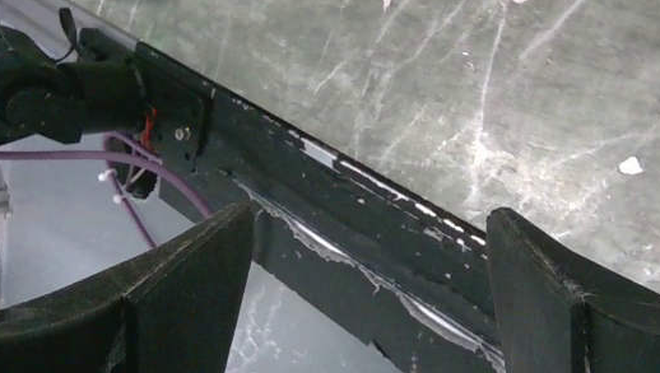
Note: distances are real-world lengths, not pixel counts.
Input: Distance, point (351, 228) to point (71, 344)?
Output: 32.4 centimetres
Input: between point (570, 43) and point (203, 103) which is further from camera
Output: Point (203, 103)
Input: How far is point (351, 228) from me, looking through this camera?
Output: 39.2 centimetres
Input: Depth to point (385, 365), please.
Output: 39.1 centimetres
